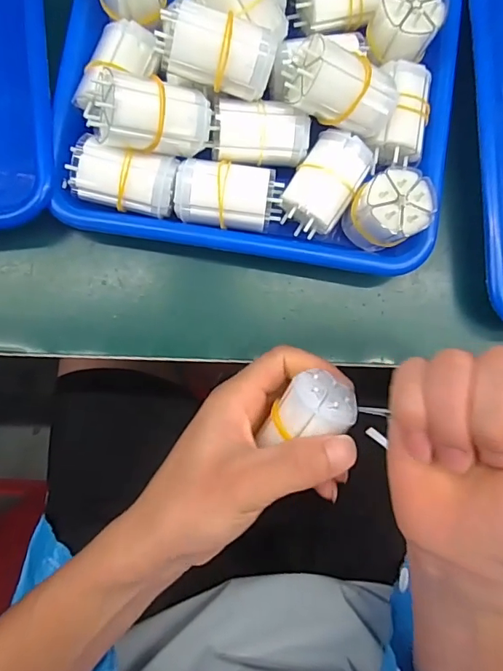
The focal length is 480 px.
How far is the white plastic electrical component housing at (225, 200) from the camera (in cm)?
29.0
